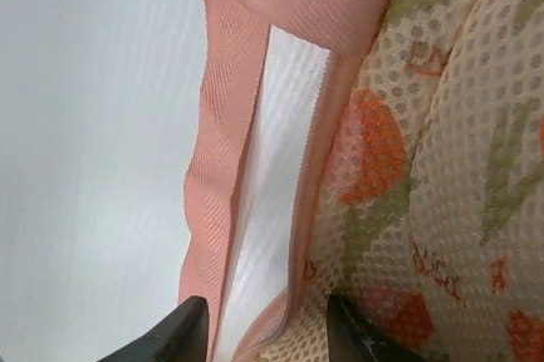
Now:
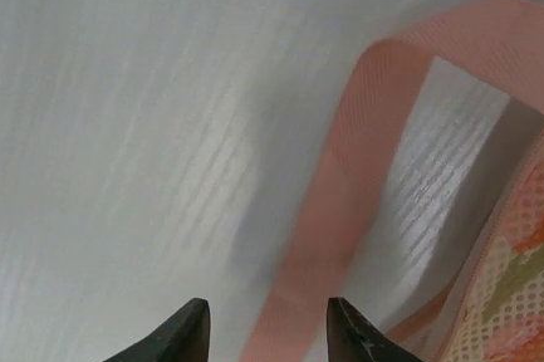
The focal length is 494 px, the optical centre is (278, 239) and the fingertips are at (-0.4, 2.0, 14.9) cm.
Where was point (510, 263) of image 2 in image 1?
[346, 216]
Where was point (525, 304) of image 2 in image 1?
[377, 269]
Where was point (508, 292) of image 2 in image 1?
[358, 249]
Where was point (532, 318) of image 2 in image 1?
[388, 288]
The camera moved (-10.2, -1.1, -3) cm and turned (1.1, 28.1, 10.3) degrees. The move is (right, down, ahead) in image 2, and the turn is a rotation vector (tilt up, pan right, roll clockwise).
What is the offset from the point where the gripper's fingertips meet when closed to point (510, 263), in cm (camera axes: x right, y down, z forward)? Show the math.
In image 1: (346, 216)
Lens distortion: small
With the camera's turn undone = (346, 216) rotated by (-1.1, -28.1, -10.3) degrees = (92, 235)
Shift in x = 92 - 510 = -418 px
Pixels from centre = 92 - 278 = -186 px
Depth = (focal length * move right - pixels from centre * move ahead) / shift = (494 * (-10.2) - (-186) * (-3)) / (-418) = (-5038.8 - 558) / (-418) = -5596.8 / (-418) = 13.4 cm
Right of the camera = (x - centre x) * depth / focal length = (510 - 278) * 13.4 / 494 = 6.3 cm
Down from the camera = (y - centre y) * depth / focal length = (263 - 239) * 13.4 / 494 = 0.7 cm
From the fingertips = (right, down, depth) - fingertips = (6.3, 0.7, 13.4) - (-0.4, 2.0, 14.9) = (6.7, -1.3, -1.5) cm
Would closing now pinch that exact spot? no
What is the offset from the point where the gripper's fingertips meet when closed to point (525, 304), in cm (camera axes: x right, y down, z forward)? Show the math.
In image 1: (377, 269)
Lens distortion: small
With the camera's turn undone = (377, 269) rotated by (-1.1, -28.1, -10.3) degrees = (135, 283)
Shift in x = 135 - 525 = -390 px
Pixels from centre = 135 - 278 = -143 px
Depth = (focal length * move right - pixels from centre * move ahead) / shift = (494 * (-10.2) - (-143) * (-3)) / (-390) = (-5038.8 - 429) / (-390) = -5467.8 / (-390) = 14.0 cm
Right of the camera = (x - centre x) * depth / focal length = (525 - 278) * 14.0 / 494 = 7.0 cm
Down from the camera = (y - centre y) * depth / focal length = (304 - 239) * 14.0 / 494 = 1.8 cm
From the fingertips = (right, down, depth) - fingertips = (7.0, 1.8, 14.0) - (-0.4, 2.0, 14.9) = (7.4, -0.2, -0.9) cm
Would closing now pinch that exact spot? no
